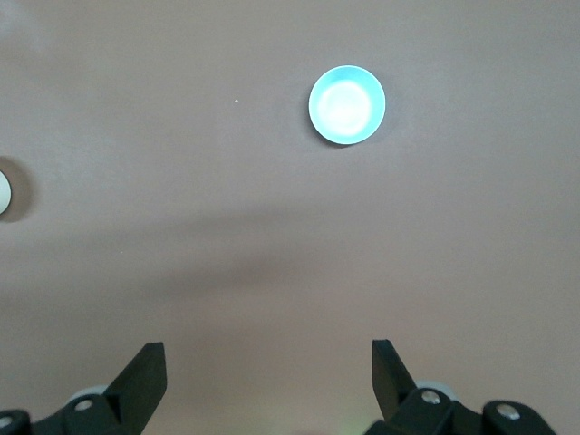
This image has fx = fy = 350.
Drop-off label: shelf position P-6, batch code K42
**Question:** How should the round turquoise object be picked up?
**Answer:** Gently, by its rim

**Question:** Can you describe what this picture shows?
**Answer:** A round, pale turquoise object with a bright white middle sits on a plain greyish surface, with part of a white rounded object at the left edge and two black gripper fingers at the bottom.

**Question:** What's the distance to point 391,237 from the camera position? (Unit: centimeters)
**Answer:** Looks like 62.8 cm.

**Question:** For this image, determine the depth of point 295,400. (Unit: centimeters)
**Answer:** Point 295,400 sits about 69.5 cm away.

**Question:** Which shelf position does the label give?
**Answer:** The label gives shelf position P-6.

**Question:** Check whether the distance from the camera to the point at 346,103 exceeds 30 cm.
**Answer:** yes

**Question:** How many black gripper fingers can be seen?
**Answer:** Two fingers

